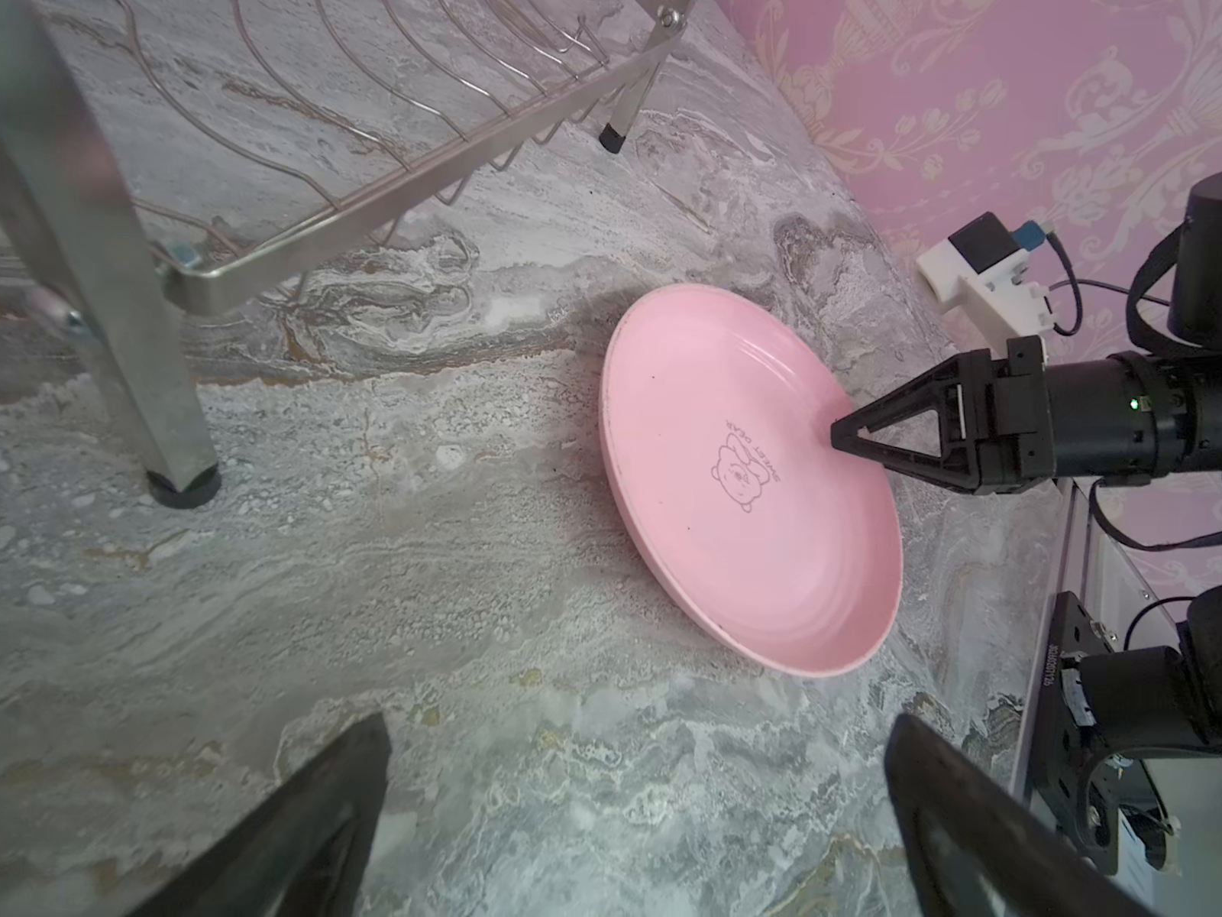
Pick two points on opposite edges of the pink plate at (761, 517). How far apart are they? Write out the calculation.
Physical span: about 19.3 cm
Edge pixels: (655, 290), (838, 673)
Span in the image = sqrt((838 - 655)^2 + (673 - 290)^2) = 424 px
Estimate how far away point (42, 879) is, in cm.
11.1
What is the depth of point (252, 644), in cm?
14.6
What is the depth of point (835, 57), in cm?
60.6
